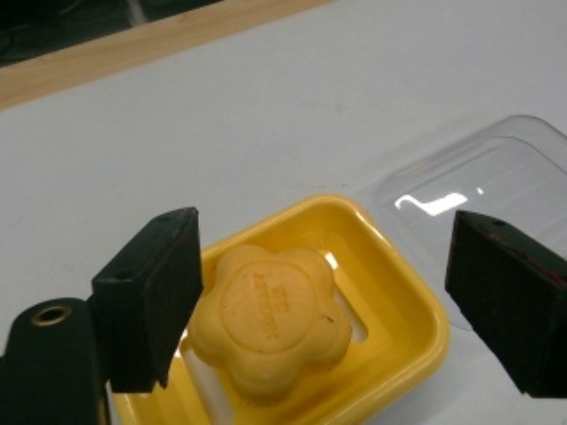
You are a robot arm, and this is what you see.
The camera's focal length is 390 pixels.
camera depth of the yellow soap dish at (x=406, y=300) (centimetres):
17
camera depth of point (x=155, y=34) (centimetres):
36
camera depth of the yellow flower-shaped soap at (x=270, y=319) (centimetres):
15
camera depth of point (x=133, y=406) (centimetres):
14
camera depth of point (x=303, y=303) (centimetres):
15
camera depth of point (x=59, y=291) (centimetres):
20
